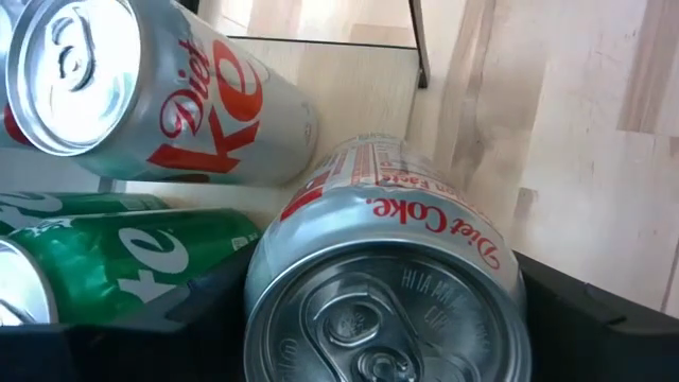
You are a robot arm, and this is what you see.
Gripper needs to face the red metal soda can at (x=13, y=138). What's the shift across and up/down?
left by 0.139 metres, up by 0.030 metres
Should the end effector go left or right so it's aligned with the green can at (x=90, y=264)?
left
Would the red metal soda can at (x=13, y=138) remain out ahead of the end effector after it moves 0.024 metres forward?
yes
Can you tell me the distance from the gripper's fingers to the silver-white can at (x=385, y=297)?
0.042 metres
